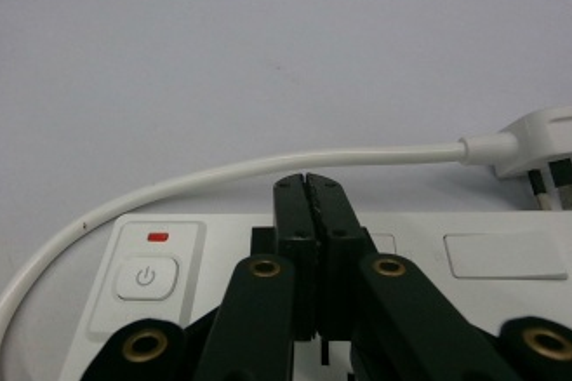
Before the grasp: does the power button at <148, 274> fit within a 0.007 meters grip aperture? Return a boolean.
False
